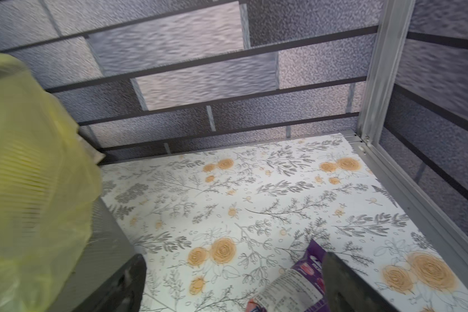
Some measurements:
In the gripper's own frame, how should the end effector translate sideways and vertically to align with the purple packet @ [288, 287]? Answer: Right 60 mm, down 119 mm.
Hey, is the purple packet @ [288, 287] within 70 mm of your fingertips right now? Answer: No.
